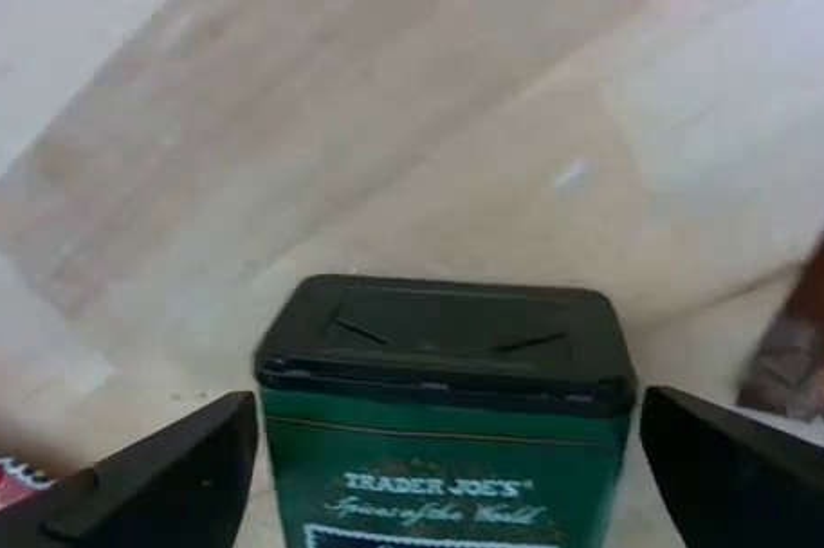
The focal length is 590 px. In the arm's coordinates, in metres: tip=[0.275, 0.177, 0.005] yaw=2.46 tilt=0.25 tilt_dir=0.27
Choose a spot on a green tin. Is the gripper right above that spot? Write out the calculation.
Green tin: at (449, 388)
Spot straight below the gripper: (465, 419)
Error right in the image ~ -0.003 m
Error up in the image ~ 0.021 m
Image right, in the arm's axes = (cos(yaw), sin(yaw)) = (cos(2.46), sin(2.46)) = (-0.777, 0.630)
Image up, in the arm's axes = (-sin(yaw), cos(yaw)) = (-0.630, -0.777)
Move = error right * image right + error up * image up = -0.003 * (-0.777, 0.630) + 0.021 * (-0.630, -0.777) = (-0.011, -0.018) m
New position = tip + move = (0.275, 0.177) + (-0.011, -0.018) = (0.264, 0.159) m
Length of the move = sqrt((-0.011)**2 + (-0.018)**2) = 0.021 m
Lined up (within 0.02 m)? 0.021 >= 0.02, so no
